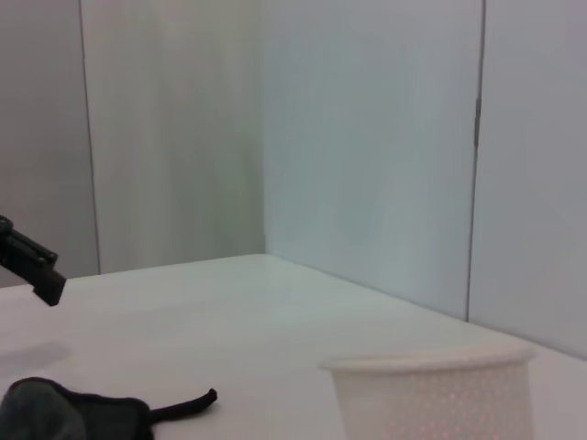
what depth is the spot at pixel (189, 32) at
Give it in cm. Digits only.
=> 125.6
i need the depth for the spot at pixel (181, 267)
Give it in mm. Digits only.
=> 803
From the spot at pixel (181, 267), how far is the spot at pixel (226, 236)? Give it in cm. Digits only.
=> 48.1
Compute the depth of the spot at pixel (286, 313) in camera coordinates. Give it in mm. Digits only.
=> 603
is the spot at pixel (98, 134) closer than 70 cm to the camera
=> No
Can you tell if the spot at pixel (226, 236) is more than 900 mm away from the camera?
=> Yes
